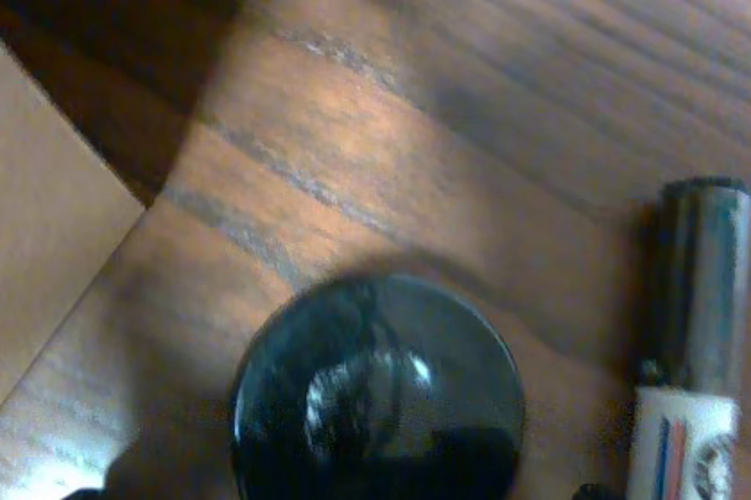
What's the real length of the dark cap at <692, 346>, longest dimension? I need it in centimetres. No need to be exact. Write numbers in words.
=> four centimetres
